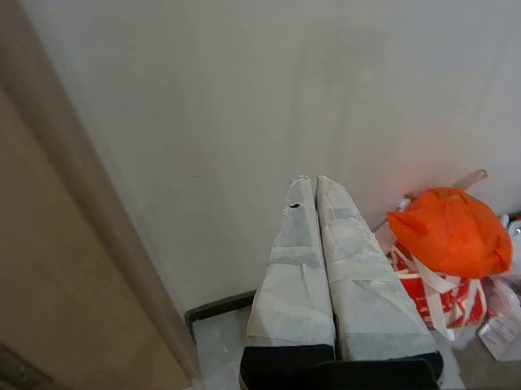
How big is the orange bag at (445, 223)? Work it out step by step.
Real size ≈ 19.7 cm
Endpoints: (426, 191), (476, 277)
Size in pixels = sqrt((476 - 426)^2 + (277 - 191)^2) = 99 px
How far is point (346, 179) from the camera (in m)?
0.715
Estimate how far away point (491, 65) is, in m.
0.622
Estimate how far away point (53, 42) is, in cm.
41.4
